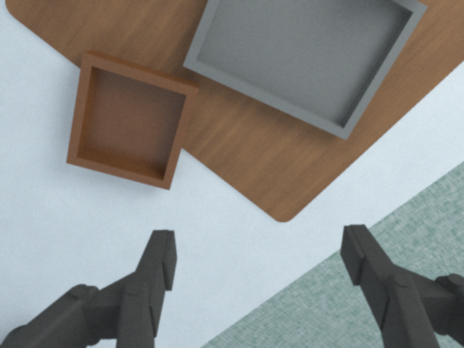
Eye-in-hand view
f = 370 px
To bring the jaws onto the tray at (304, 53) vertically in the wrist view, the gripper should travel 1.3 inches up.
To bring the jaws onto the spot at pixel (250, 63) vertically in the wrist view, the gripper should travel 1.0 inches up.
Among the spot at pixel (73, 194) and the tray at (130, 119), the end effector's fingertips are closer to the tray at (130, 119).
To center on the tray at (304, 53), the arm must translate right.
